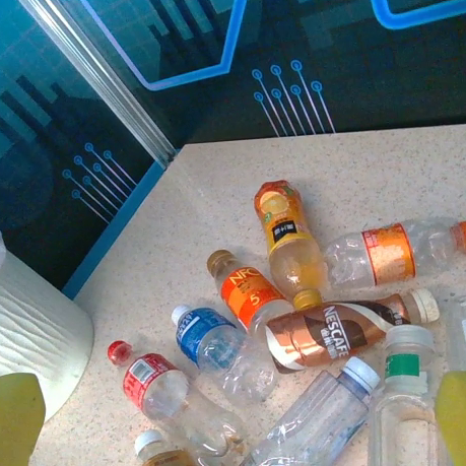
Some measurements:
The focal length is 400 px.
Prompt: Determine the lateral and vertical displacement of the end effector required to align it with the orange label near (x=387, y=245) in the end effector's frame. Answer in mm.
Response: In the gripper frame, pointing the fingers straight at the orange label near (x=387, y=245) calls for a shift of 154 millimeters to the right and 105 millimeters down.

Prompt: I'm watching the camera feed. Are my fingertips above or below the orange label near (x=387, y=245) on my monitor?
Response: The fingertips appear below the orange label near (x=387, y=245) in the photo.

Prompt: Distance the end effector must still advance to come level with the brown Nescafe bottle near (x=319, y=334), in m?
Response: 0.231 meters ahead.

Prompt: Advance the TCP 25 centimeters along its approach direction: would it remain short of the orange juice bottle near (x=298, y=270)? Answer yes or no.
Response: Yes.

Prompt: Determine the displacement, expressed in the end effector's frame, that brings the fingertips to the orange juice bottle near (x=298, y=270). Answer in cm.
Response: You'd move 7.3 centimeters to the right, 15.3 centimeters down and 32.3 centimeters forward.

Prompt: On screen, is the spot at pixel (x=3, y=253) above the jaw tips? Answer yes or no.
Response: Yes.

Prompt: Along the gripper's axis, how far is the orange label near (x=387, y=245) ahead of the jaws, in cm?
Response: About 29.1 centimeters.

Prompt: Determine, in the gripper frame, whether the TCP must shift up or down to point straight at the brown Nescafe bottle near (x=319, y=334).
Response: Move down.

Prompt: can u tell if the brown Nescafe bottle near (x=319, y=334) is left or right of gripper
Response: It's right for the brown Nescafe bottle near (x=319, y=334).

